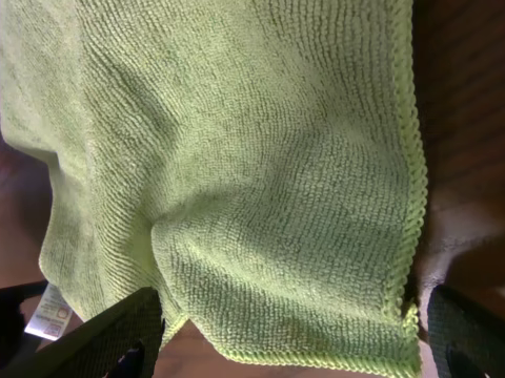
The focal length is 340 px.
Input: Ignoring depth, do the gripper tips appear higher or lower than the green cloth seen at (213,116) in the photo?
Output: The gripper tips are lower in the photo.
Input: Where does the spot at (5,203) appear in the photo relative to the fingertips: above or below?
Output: The spot at (5,203) appears above the fingertips in the photo.
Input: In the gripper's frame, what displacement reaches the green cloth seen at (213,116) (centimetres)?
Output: It's 3.1 cm to the left, 4.1 cm up and 6.2 cm forward in the gripper's frame.
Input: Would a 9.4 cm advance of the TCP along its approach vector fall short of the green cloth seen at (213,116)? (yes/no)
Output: no
